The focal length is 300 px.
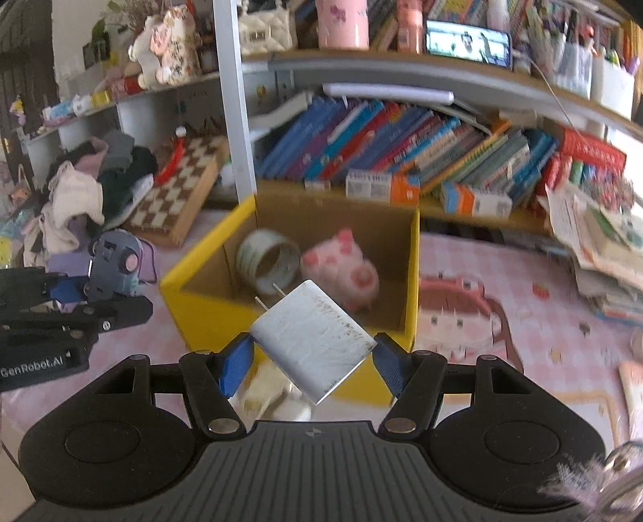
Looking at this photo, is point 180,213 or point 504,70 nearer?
point 504,70

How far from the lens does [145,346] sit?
350 mm

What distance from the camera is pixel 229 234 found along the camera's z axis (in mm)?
376

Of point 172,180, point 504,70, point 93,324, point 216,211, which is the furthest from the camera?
point 216,211

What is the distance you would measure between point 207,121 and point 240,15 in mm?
418

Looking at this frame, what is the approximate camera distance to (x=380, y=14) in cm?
39.6

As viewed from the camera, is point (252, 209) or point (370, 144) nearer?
point (252, 209)

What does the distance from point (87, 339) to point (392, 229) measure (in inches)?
14.13

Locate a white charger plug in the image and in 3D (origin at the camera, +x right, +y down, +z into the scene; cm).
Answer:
(313, 341), at (0.1, 3.3, 13.1)

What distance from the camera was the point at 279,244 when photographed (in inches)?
15.21

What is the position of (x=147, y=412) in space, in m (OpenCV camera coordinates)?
(-0.037, 0.032, 0.054)

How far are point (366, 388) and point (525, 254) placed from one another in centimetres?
44.5

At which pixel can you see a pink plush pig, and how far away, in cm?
[340, 269], 36.7 cm

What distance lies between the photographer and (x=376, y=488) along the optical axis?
0.124 feet

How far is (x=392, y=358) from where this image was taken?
0.109 m

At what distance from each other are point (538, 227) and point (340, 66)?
0.526m

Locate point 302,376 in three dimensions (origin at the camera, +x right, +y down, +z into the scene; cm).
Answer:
(-0.4, 4.7, 12.4)

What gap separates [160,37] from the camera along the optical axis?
1.272 ft

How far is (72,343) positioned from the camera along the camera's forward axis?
0.100 meters
